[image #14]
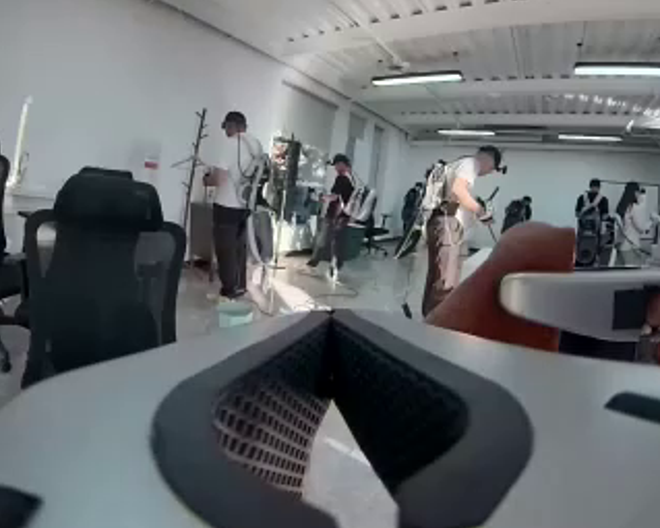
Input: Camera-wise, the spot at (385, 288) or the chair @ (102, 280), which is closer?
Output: The chair @ (102, 280) sits closer.
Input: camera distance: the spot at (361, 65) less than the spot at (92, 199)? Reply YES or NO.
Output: NO
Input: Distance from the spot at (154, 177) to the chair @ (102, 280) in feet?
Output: The distance is about 7.5ft.
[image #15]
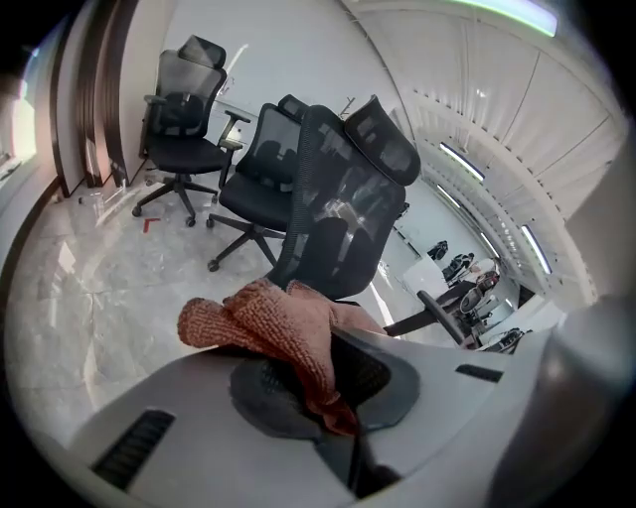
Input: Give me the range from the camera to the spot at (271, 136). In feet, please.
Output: Depth: 2.9ft.
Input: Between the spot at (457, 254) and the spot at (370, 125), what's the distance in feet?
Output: Around 20.0ft.
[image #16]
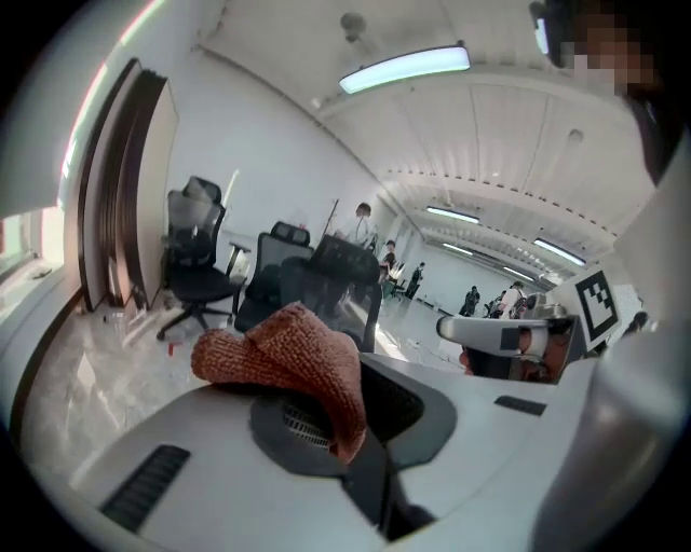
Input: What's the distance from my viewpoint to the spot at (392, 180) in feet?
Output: Its depth is about 10.8ft.
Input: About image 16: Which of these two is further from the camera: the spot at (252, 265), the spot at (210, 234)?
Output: Probably the spot at (252, 265).
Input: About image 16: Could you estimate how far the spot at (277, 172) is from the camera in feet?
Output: Depth: 6.7ft.
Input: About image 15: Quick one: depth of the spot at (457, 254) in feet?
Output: Roughly 13.6ft.
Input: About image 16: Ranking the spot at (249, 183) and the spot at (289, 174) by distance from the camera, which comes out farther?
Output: The spot at (289, 174), by depth.
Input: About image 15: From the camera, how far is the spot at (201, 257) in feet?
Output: It's roughly 2.6ft from the lens.
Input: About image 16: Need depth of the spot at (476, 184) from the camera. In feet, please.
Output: Around 7.1ft.
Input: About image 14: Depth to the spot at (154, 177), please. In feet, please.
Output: About 9.0ft from the camera.
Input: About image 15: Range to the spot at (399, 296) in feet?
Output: That's 7.0ft.
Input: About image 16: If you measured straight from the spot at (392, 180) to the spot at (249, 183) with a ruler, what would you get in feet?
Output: 9.5ft or so.
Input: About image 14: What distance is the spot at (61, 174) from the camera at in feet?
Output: Maybe 6.9ft.
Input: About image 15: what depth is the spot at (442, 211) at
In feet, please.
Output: 15.0ft, roughly.
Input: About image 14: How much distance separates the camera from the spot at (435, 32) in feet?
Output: Its depth is about 7.8ft.
